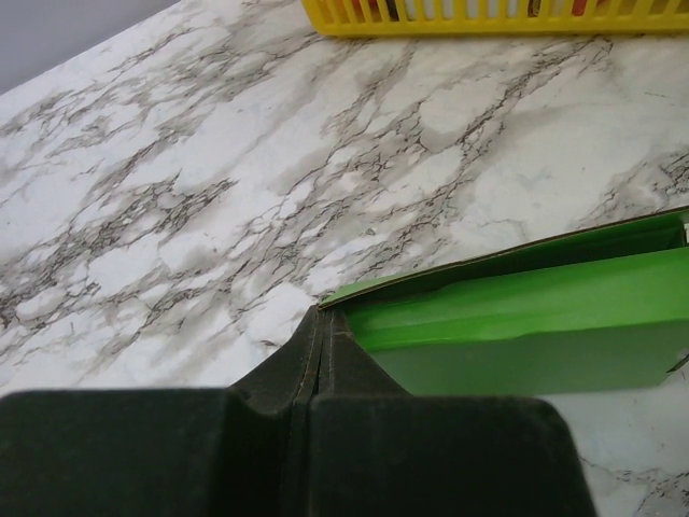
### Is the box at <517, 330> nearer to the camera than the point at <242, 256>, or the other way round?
the box at <517, 330>

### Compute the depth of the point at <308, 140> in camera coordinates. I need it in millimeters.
321mm

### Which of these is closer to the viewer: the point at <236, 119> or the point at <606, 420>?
the point at <606, 420>

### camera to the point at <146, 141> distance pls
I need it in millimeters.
371mm

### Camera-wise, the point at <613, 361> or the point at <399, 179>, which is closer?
the point at <613, 361>

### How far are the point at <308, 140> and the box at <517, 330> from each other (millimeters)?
235mm

